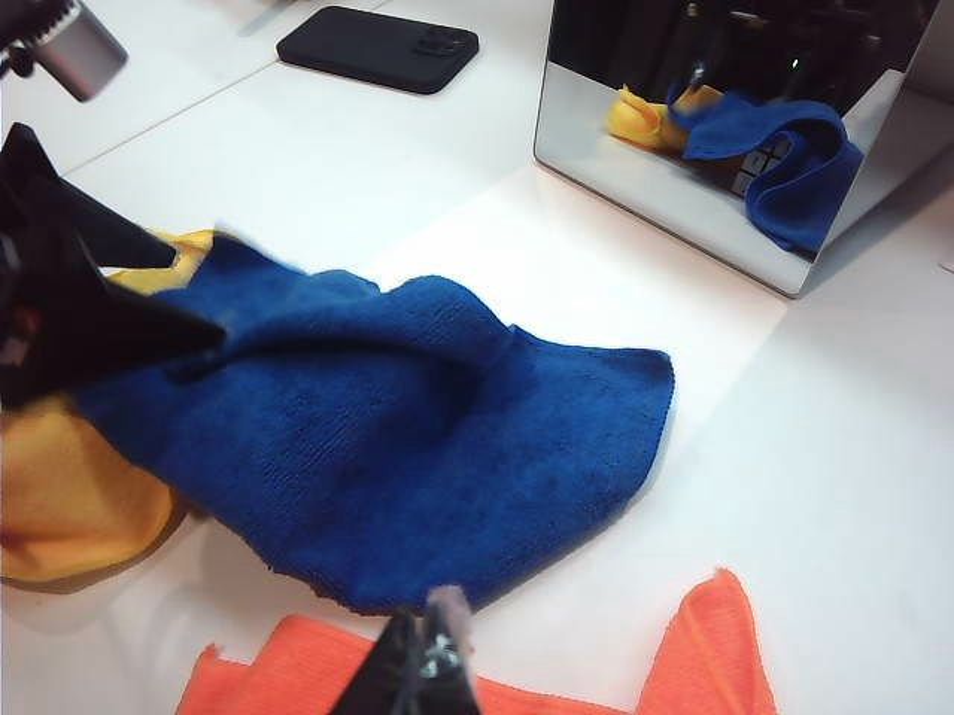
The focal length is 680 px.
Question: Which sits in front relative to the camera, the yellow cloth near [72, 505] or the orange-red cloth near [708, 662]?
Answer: the orange-red cloth

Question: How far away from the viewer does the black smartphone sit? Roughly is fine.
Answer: 54 centimeters

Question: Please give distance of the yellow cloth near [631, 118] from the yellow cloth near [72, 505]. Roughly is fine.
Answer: 35 centimeters

